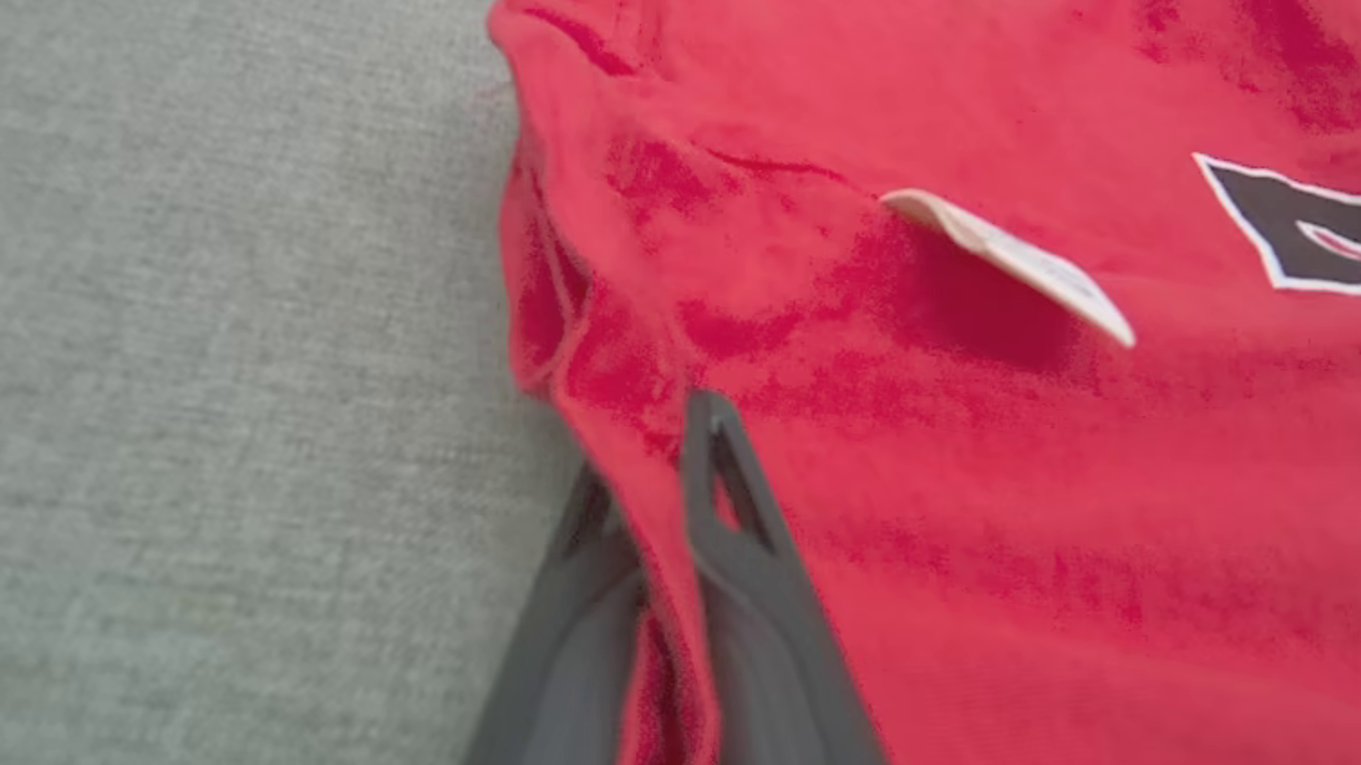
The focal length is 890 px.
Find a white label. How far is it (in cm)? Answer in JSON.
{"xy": [962, 228], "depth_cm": 12.8}
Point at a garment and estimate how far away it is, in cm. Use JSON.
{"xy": [1356, 559], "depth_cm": 11.5}
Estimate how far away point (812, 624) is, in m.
0.07
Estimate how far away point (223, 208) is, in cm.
11.9
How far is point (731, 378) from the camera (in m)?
0.11
